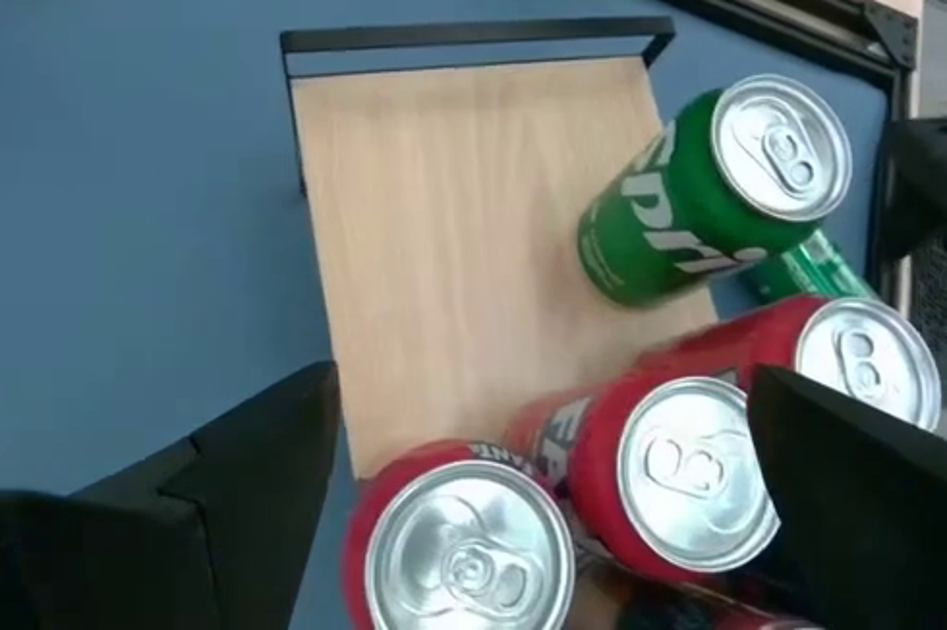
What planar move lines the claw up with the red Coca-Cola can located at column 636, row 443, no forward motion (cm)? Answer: Move 2.9 cm right and 4.6 cm down to align with the red Coca-Cola can located at column 636, row 443.
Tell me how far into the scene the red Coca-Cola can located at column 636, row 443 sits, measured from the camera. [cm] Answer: The red Coca-Cola can located at column 636, row 443 sits about 17.2 cm away.
